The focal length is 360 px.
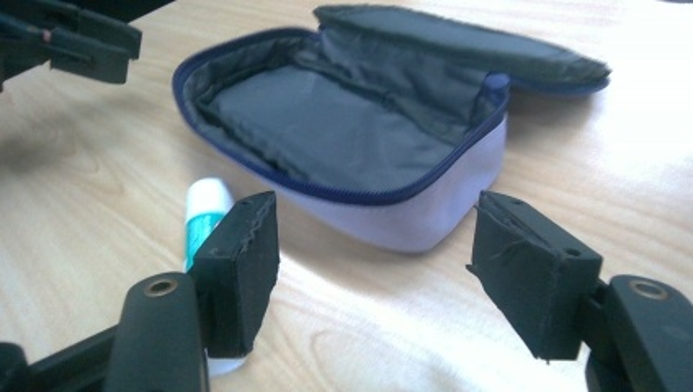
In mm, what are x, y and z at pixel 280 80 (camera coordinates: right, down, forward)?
(-53, -92, 285)

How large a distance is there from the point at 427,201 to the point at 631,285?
0.091 metres

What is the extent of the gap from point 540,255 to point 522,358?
0.291ft

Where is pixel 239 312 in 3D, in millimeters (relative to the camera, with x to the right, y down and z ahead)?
(-21, 23, 68)

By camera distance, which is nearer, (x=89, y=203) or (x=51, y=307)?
(x=51, y=307)

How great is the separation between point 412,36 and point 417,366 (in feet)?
0.653

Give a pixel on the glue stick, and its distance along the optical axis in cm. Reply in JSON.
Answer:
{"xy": [205, 213], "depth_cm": 17.6}

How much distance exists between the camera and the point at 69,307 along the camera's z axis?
0.591 feet

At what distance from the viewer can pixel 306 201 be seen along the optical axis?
15.6 centimetres

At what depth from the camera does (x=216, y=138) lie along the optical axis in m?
0.220

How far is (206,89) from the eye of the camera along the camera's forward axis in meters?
0.268

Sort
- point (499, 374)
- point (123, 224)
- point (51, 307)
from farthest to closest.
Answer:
point (123, 224) > point (51, 307) > point (499, 374)

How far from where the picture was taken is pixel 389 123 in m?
0.234

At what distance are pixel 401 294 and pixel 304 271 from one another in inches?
1.89

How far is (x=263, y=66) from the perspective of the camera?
0.296 m

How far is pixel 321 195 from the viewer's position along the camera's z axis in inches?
5.88

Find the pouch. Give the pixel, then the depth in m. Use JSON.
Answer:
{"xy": [342, 123], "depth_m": 0.241}

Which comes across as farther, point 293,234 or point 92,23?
point 92,23

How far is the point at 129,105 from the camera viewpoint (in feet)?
1.034
